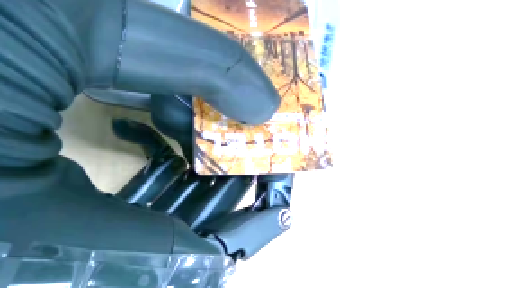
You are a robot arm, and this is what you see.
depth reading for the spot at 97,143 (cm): 16.2
